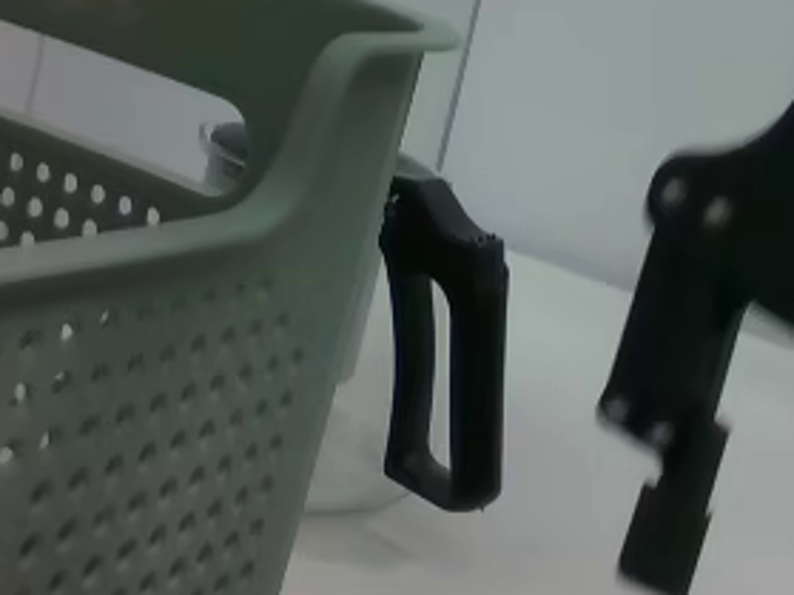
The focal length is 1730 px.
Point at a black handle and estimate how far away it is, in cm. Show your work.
Location: (436, 243)
Endpoints: (445, 183), (445, 508)
Size in pixels = 508 - 183 = 325 px
Physical size ≈ 10.7 cm
Depth = focal length · physical size / size in pixels = 1730 · 10.7 / 325 = 57.0 cm
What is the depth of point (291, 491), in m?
0.40
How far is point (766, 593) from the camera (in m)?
0.62
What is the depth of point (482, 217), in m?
1.03
